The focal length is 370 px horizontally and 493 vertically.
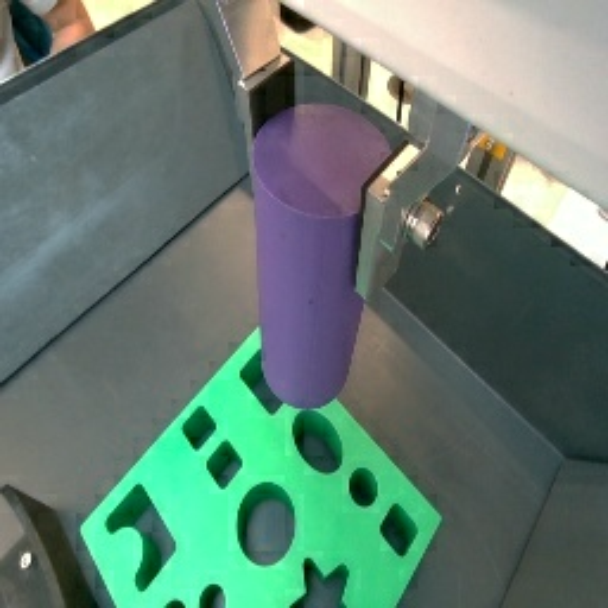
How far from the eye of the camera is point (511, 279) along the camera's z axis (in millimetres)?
350

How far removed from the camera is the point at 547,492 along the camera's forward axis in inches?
14.70

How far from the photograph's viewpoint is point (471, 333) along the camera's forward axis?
0.41 metres

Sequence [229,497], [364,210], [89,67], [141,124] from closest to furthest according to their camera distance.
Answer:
[364,210] < [229,497] < [89,67] < [141,124]

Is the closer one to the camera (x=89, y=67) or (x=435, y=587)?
(x=435, y=587)

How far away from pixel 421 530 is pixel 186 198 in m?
0.43

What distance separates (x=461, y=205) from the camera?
355mm

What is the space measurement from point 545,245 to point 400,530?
23.2 centimetres

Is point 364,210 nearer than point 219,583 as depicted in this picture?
Yes

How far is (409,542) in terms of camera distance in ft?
1.09

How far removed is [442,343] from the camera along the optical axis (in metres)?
0.45

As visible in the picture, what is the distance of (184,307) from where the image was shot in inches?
18.81

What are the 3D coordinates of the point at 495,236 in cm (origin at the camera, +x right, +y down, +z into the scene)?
(18.5, -4.7, 34.4)

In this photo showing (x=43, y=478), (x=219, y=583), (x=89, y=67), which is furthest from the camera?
(x=89, y=67)

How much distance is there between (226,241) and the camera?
0.53 metres

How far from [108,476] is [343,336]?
342 mm

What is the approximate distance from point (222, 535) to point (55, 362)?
0.28 metres

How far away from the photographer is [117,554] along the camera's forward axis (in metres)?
0.31

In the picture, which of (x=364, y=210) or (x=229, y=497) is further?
(x=229, y=497)

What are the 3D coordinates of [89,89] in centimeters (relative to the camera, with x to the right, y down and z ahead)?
(-25.1, -19.5, 44.3)

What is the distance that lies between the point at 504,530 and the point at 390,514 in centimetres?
11.8

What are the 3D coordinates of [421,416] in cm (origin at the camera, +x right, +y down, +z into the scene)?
(13.8, 9.4, 40.9)

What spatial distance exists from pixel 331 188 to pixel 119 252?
0.45 meters
